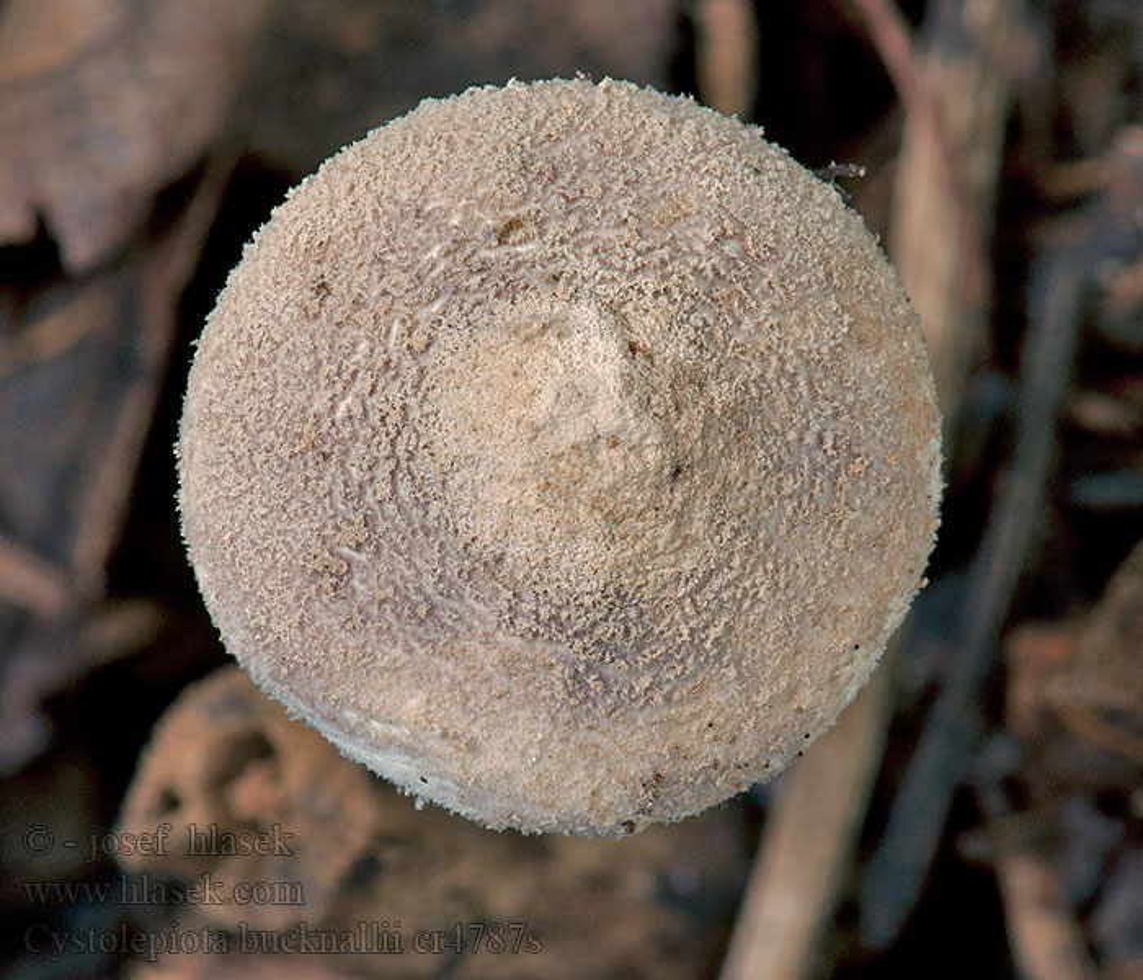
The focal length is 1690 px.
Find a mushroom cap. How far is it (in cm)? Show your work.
Position in the image: (564, 453)
Opposite edges: (191, 400), (936, 512)
Apparent size = √((936 - 191)² + (512 - 400)²) = 753 px
Actual size ≈ 2.6 cm
Depth = focal length × actual size / apparent size = 1690 × 2.6 / 753 = 5.8 cm
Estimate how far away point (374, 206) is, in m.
0.059
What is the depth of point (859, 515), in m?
0.059
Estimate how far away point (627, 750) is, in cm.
5.9
